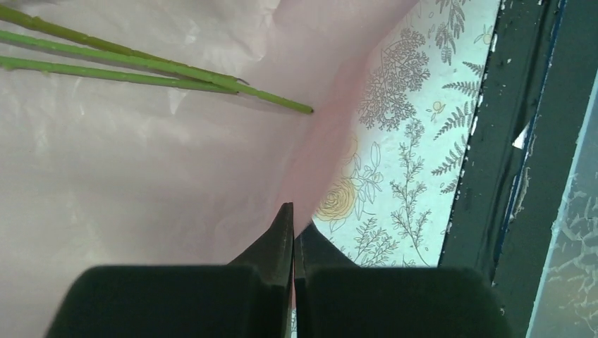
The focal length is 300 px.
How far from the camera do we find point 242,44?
0.685 ft

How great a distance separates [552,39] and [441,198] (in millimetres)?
174

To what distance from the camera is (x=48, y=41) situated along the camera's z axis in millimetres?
180

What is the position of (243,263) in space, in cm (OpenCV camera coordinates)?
(-1.5, 2.4, 8.0)

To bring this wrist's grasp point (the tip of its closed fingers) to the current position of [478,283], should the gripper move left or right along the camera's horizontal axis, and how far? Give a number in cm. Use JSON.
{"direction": "right", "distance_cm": 2.2}

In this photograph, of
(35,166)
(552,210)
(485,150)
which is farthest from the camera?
(552,210)

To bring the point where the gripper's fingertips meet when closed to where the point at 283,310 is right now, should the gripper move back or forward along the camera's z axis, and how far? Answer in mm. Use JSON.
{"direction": "back", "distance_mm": 96}

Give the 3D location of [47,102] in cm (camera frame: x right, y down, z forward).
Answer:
(-15.6, -4.3, 18.5)

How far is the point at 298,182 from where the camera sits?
0.231 meters

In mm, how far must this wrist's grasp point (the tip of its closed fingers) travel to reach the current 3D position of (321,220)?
95

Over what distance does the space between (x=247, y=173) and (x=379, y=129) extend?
0.109m

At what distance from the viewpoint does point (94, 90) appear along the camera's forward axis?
0.190 meters

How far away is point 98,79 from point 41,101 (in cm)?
3.5

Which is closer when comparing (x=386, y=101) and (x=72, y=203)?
(x=72, y=203)

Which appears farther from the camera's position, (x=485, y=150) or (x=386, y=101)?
(x=485, y=150)

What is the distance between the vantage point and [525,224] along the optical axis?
11.25 inches

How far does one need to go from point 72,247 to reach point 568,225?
430mm

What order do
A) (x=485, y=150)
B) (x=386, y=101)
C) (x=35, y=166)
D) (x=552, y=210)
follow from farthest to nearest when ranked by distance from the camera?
(x=552, y=210) → (x=485, y=150) → (x=386, y=101) → (x=35, y=166)

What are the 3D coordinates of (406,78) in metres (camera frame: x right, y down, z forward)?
(0.085, -0.075, 0.241)

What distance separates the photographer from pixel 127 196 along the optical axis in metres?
0.203

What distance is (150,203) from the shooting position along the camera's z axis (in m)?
0.207

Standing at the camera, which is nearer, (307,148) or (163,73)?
(163,73)

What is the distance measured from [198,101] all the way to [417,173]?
18.2 cm

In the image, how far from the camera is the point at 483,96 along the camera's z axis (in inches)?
10.22

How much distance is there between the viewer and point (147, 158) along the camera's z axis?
0.666ft

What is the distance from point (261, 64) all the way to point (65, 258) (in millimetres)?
186

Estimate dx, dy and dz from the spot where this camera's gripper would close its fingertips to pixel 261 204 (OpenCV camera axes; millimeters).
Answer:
(-27, 5, 77)
